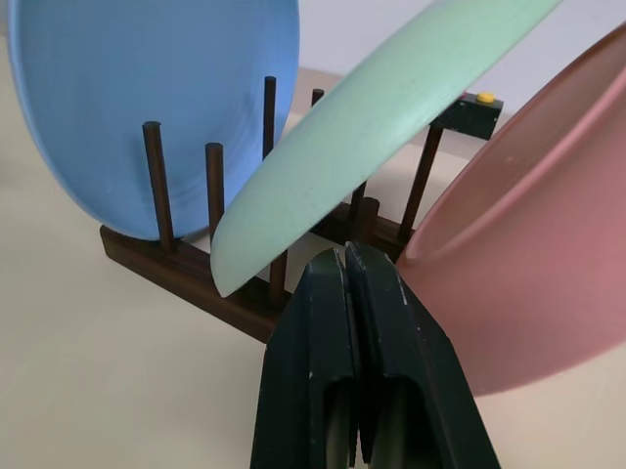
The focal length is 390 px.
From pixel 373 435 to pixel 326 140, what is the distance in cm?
6.3

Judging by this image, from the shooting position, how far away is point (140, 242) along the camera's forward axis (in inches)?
8.98

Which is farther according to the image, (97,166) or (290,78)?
(290,78)

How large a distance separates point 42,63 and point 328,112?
13.2 centimetres

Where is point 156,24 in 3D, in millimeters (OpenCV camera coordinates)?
(-78, -107, 195)

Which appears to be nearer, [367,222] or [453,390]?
[453,390]

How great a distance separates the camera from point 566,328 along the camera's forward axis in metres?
0.085

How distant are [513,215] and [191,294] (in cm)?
16.7

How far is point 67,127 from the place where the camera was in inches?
6.71

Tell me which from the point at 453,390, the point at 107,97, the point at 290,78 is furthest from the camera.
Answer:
the point at 290,78

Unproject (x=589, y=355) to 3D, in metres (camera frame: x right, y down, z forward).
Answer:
(0.061, 0.026, 0.084)

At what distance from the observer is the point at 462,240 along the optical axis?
0.340 ft

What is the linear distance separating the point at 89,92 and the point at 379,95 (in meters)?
0.153

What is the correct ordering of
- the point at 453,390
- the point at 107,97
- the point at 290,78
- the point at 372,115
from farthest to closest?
1. the point at 290,78
2. the point at 107,97
3. the point at 372,115
4. the point at 453,390

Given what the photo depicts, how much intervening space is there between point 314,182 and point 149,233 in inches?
6.31

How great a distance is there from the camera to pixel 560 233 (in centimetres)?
8.5

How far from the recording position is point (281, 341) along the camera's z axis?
0.066 m

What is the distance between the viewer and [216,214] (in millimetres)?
214

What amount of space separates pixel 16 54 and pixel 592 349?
200 mm

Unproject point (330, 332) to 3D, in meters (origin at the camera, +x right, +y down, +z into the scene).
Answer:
(0.003, 0.016, 0.063)

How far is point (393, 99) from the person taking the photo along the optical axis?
0.283ft

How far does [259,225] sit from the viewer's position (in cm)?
10.1

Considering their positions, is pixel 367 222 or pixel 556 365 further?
pixel 367 222
